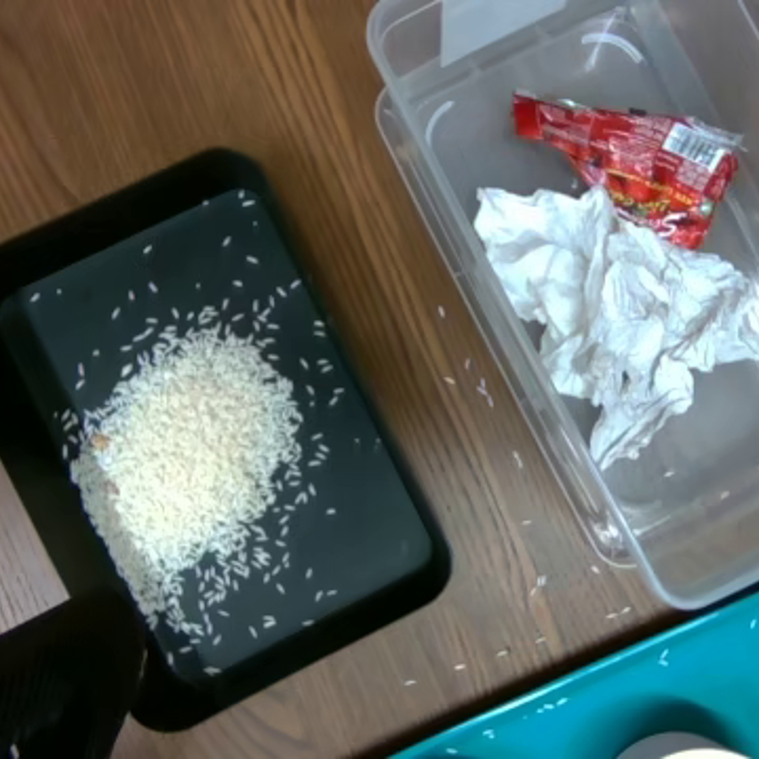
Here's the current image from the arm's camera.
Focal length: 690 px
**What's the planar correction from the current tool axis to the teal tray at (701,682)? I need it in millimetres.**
right by 141 millimetres / down by 276 millimetres

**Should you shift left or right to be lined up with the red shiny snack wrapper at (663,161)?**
right

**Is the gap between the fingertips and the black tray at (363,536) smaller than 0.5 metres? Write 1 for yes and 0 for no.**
1

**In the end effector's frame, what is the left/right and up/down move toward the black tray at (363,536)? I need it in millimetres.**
left by 63 millimetres / down by 187 millimetres

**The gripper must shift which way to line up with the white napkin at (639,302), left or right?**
right

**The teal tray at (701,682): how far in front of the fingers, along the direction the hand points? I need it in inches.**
8.8 inches

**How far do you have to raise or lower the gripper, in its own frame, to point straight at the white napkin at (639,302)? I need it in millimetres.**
down by 56 millimetres

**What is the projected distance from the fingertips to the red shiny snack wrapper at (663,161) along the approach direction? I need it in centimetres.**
33.2 centimetres

